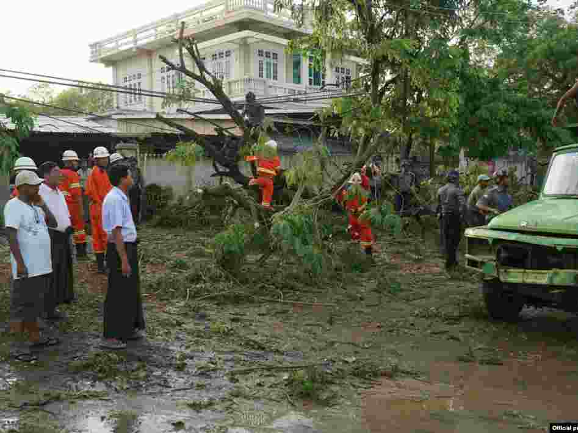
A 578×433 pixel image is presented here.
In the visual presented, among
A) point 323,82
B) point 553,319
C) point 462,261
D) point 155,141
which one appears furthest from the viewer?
point 323,82

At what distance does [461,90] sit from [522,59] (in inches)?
244

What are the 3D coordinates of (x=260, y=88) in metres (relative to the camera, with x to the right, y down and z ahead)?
(-1.19, -5.47, 25.41)

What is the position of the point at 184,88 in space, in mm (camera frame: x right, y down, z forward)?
(-1858, -2264, 10583)

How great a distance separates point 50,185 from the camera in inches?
274

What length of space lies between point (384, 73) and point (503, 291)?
7286 mm

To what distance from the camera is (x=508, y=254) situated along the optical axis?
6.37 metres

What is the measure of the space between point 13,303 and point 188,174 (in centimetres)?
1289

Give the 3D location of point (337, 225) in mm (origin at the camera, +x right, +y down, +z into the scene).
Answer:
(1083, 210, 13227)

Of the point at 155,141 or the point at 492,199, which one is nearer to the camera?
the point at 492,199

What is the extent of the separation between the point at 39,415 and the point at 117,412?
0.51 m

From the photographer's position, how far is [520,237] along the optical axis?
6.11 meters

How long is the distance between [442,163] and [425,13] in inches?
474

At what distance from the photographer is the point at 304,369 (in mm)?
5148

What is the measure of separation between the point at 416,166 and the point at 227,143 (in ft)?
40.8

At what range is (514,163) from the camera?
3181cm

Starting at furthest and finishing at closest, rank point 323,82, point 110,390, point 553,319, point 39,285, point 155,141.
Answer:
point 323,82 > point 155,141 > point 553,319 > point 39,285 > point 110,390

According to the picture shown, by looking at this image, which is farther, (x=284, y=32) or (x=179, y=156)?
(x=284, y=32)

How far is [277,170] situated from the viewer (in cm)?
1160

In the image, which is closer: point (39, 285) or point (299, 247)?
point (39, 285)

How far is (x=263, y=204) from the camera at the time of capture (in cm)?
1037

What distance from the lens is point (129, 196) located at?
945cm

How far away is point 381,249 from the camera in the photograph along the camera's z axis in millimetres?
12940
